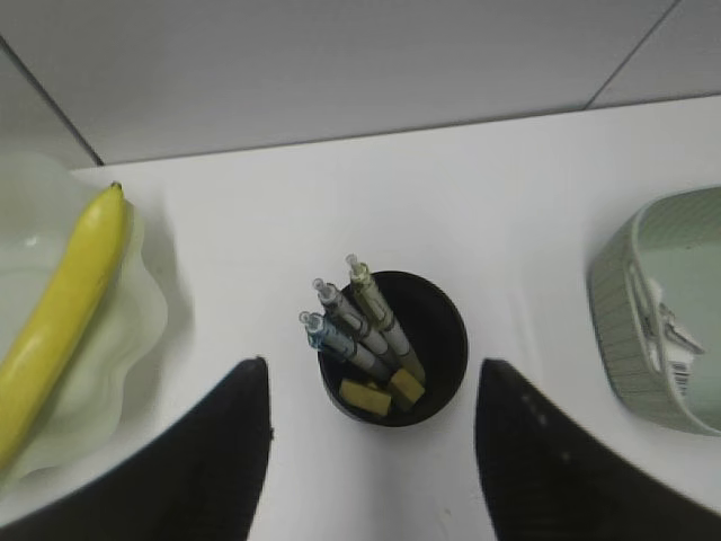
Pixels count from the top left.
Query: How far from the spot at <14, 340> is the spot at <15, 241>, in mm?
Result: roughly 83 millimeters
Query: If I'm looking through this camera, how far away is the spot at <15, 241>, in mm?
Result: roughly 393 millimeters
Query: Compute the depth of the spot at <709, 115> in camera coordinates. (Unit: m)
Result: roughly 0.468 meters
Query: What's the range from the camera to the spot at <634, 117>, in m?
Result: roughly 0.462 meters
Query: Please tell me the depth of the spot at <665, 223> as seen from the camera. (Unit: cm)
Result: roughly 38.6 centimeters
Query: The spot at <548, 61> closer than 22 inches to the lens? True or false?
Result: true
